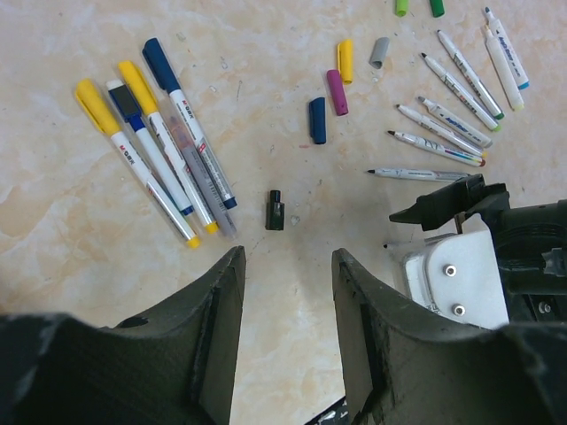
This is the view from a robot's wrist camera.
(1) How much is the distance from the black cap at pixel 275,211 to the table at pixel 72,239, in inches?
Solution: 6 inches
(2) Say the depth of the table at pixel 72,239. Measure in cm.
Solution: 24 centimetres
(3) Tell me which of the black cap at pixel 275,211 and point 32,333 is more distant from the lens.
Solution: the black cap at pixel 275,211
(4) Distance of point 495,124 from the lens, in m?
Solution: 0.40 metres
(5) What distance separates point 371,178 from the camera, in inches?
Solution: 13 inches
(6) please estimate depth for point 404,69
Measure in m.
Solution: 0.37 metres
